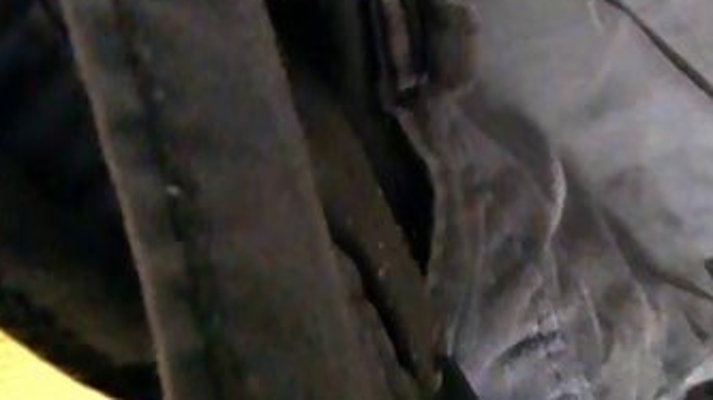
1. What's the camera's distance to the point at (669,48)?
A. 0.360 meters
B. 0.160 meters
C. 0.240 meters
C. 0.240 meters
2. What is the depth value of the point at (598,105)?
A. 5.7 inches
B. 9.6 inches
B. 9.6 inches
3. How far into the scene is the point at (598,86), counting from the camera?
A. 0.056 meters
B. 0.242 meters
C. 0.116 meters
B. 0.242 meters
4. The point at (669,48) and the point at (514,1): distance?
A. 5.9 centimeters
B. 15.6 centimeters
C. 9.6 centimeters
A. 5.9 centimeters
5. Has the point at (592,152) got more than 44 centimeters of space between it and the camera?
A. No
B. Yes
A. No
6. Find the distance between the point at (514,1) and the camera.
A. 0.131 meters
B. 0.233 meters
B. 0.233 meters
